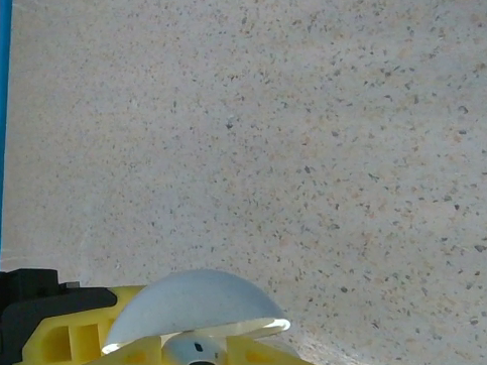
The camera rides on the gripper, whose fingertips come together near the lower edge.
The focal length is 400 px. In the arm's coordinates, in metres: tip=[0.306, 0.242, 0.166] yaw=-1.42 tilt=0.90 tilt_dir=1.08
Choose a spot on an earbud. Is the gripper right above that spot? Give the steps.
Earbud: pixel (194, 358)
Spot straight below the gripper: (195, 357)
Gap right in the image: about 0.004 m
Gap up in the image: about 0.002 m
Image right, in the arm's axes = (cos(yaw), sin(yaw)) = (cos(-1.42), sin(-1.42)) = (0.150, -0.989)
Image up, in the arm's axes = (-sin(yaw), cos(yaw)) = (0.989, 0.150)
Move = gap right * image right + gap up * image up = 0.004 * (0.150, -0.989) + 0.002 * (0.989, 0.150) = (0.003, -0.004) m
New position = tip + move = (0.306, 0.242) + (0.003, -0.004) = (0.309, 0.238) m
Distance to move = sqrt(0.003^2 + (-0.004)^2) = 0.005 m
Lined up (within 0.02 m)? 0.005 < 0.02, so yes
